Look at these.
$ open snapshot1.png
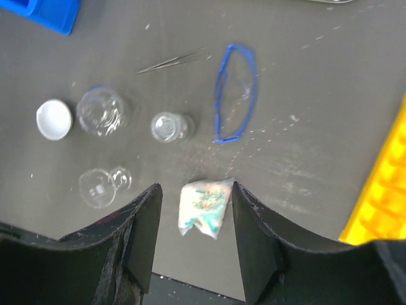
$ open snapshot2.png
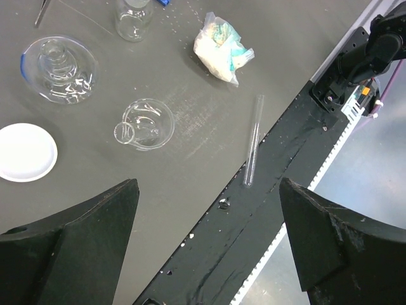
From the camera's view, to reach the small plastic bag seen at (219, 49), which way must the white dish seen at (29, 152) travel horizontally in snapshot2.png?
right
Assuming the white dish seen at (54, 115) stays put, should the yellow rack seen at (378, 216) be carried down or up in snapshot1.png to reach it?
up
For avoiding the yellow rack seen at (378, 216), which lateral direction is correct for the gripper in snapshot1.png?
left
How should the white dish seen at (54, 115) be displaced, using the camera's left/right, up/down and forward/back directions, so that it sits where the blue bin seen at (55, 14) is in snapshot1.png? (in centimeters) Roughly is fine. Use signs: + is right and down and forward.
[2, -15, -4]
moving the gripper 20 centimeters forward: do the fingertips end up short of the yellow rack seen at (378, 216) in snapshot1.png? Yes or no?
No.
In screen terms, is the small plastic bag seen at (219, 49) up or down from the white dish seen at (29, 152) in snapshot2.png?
up
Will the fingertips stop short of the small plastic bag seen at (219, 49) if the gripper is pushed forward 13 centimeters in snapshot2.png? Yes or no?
Yes.
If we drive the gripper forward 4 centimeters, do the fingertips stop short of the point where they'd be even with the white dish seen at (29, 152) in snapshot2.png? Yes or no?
Yes.
